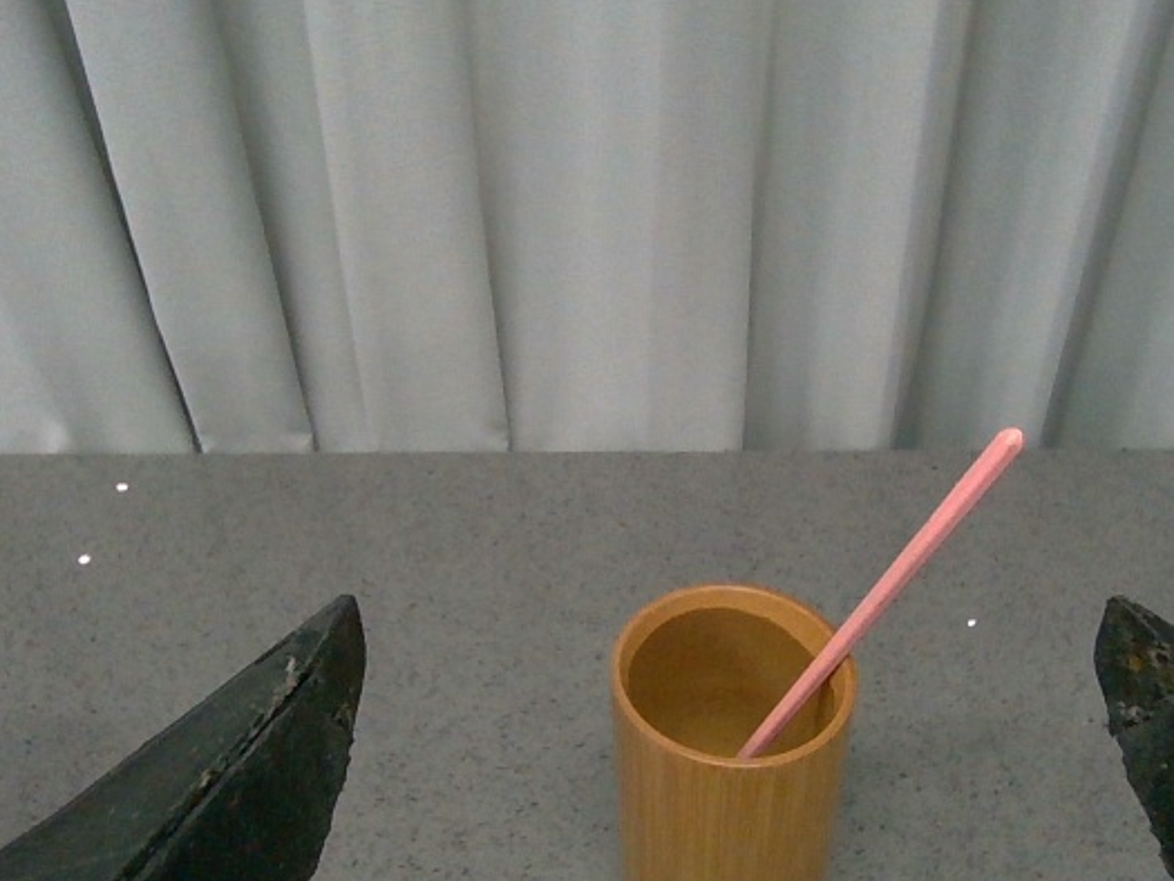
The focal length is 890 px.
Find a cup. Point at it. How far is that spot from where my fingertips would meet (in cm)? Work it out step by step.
Where the fingertips would meet: at (710, 620), depth ≈ 10.0 cm
Cup: at (721, 832), depth ≈ 28.5 cm
Ahead = object depth − fingertip depth = 28.5 − 10.0 = 18.5 cm
Right of the fingertips ≈ 1.8 cm
Down from the fingertips ≈ 11.0 cm
Total distance = √(ahead² + right² + down²) = √(18.5² + 1.8² + 11.0²) = 21.6 cm
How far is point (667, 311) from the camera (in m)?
0.591
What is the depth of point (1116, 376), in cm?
67.4
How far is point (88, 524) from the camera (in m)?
0.572
